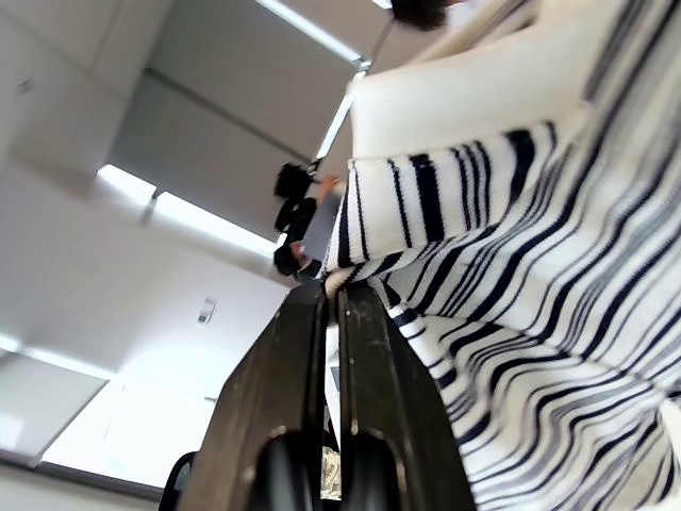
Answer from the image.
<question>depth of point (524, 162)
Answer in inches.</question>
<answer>Point (524, 162) sits about 3.1 in away.</answer>
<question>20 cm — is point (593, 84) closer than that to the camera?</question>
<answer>yes</answer>
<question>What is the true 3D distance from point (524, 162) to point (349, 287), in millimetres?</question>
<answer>Roughly 52 mm.</answer>
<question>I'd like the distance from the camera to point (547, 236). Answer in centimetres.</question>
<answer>About 9.7 cm from the camera.</answer>
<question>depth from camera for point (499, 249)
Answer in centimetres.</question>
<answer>I'd estimate 10.0 cm.</answer>
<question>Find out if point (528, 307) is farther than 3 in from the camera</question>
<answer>yes</answer>
